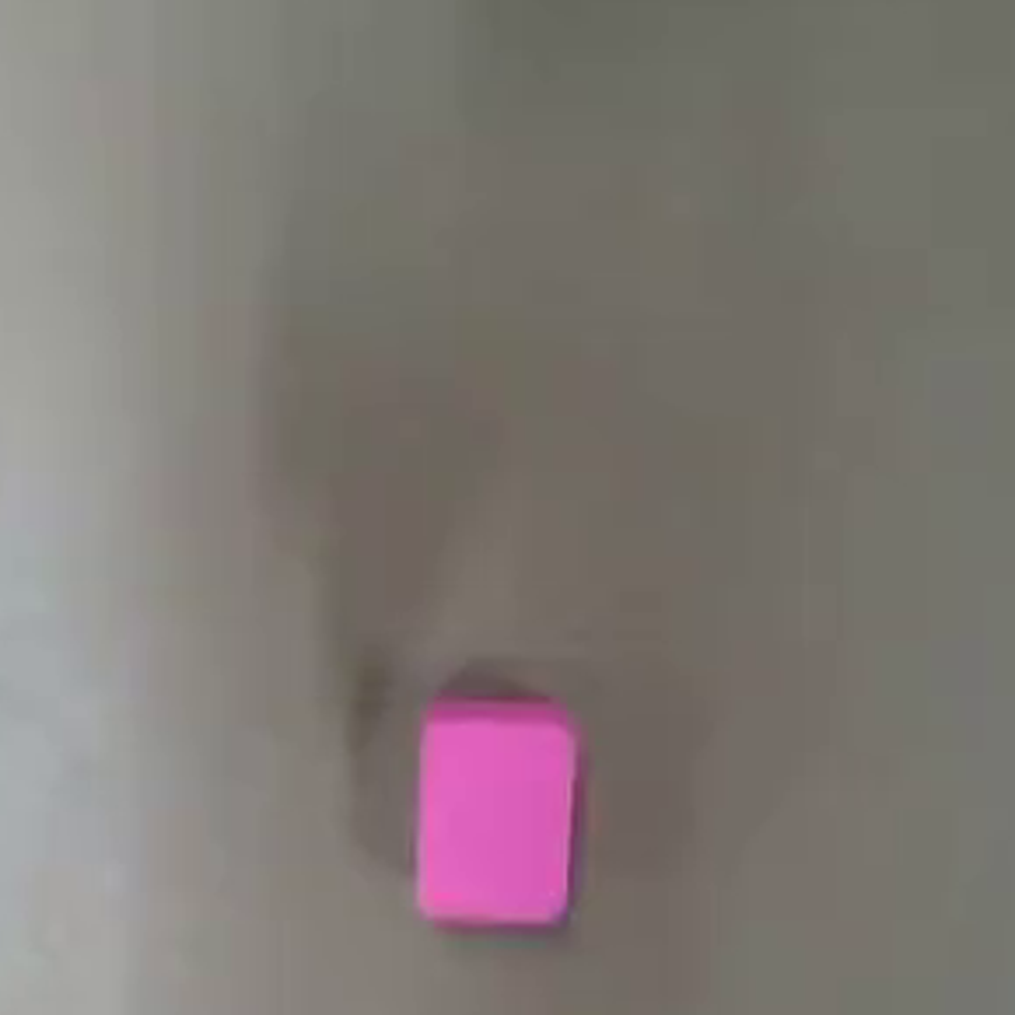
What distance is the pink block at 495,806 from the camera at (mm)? 209 mm.
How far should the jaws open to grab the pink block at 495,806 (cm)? 2.4 cm.
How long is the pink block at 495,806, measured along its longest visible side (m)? 0.035 m.
